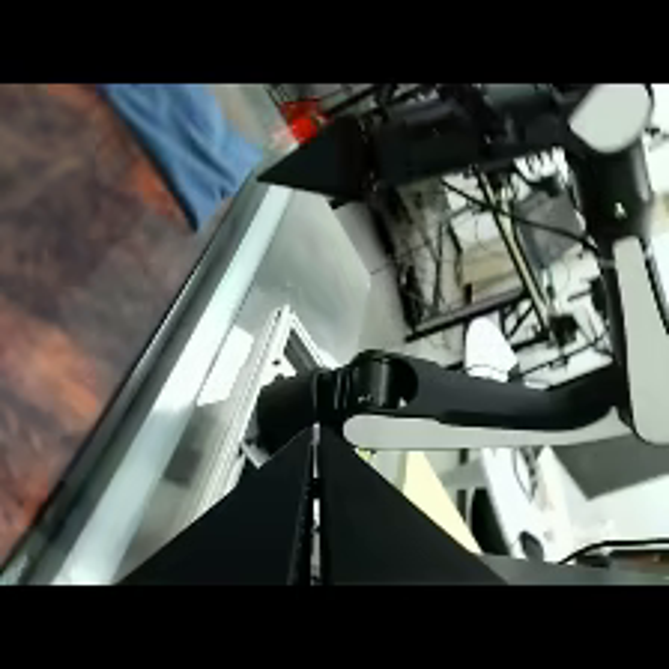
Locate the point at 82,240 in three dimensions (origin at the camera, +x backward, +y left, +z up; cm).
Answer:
(-63.7, 20.4, 9.4)

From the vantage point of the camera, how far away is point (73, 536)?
0.51m

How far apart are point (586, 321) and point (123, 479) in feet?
9.97

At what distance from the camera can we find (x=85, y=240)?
2.099 feet

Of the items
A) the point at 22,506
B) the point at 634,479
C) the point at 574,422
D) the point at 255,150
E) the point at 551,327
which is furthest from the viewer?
the point at 551,327

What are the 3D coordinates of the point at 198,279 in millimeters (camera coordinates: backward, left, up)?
(-786, 124, 73)

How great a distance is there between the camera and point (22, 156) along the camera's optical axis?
0.60 meters

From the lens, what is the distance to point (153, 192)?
76.1 centimetres

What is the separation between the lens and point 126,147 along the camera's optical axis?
0.74 m

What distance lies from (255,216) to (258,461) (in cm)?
35.6

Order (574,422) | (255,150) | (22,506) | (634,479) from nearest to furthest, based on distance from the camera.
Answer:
(22,506) → (574,422) → (255,150) → (634,479)

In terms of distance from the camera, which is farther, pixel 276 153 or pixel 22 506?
pixel 276 153

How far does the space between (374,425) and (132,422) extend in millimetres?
231

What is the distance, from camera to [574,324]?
322.5cm

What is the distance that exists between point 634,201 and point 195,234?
0.46 metres

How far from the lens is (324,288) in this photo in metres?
1.06

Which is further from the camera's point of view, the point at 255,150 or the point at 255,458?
the point at 255,150

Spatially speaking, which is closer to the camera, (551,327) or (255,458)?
(255,458)

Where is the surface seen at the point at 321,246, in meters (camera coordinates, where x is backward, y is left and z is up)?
(-1.101, -0.014, 0.153)

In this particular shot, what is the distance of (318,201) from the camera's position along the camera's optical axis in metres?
1.15

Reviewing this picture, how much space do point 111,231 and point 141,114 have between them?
172mm

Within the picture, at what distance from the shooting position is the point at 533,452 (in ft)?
6.76

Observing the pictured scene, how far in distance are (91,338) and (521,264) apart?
2736mm
